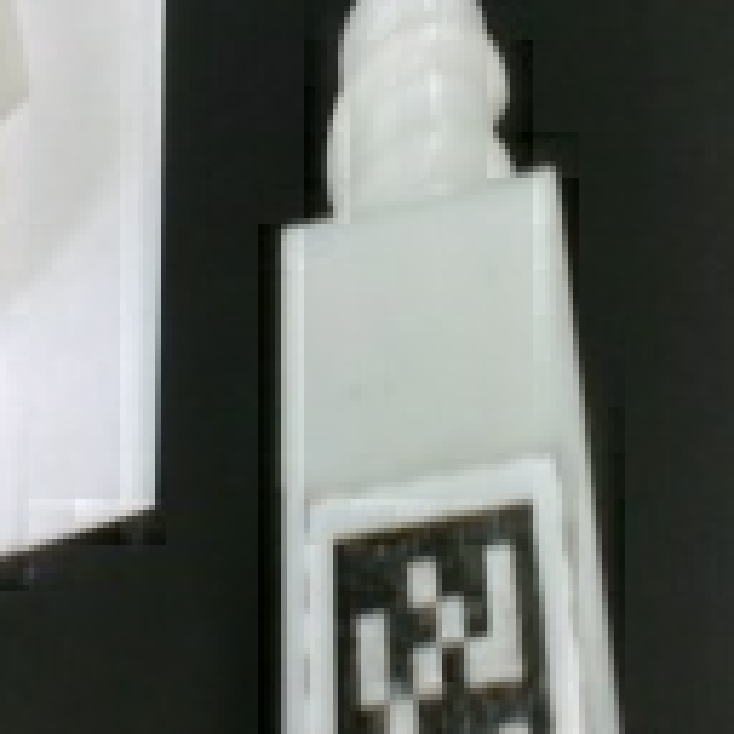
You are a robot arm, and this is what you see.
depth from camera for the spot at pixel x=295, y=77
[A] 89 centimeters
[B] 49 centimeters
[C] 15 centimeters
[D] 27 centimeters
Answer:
[C] 15 centimeters
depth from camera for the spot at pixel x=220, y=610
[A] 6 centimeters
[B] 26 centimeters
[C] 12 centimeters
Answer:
[C] 12 centimeters
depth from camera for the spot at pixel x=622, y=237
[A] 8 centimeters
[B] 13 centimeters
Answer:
[B] 13 centimeters
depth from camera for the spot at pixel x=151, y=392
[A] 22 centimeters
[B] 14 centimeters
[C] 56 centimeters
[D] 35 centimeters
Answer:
[B] 14 centimeters
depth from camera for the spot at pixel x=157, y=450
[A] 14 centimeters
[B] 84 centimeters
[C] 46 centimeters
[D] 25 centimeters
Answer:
[A] 14 centimeters
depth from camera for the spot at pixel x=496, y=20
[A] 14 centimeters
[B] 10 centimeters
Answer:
[A] 14 centimeters
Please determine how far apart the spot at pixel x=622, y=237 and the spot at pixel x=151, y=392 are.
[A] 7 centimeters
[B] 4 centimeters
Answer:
[A] 7 centimeters
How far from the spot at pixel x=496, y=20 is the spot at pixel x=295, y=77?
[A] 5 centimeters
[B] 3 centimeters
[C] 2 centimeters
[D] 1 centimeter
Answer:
[B] 3 centimeters
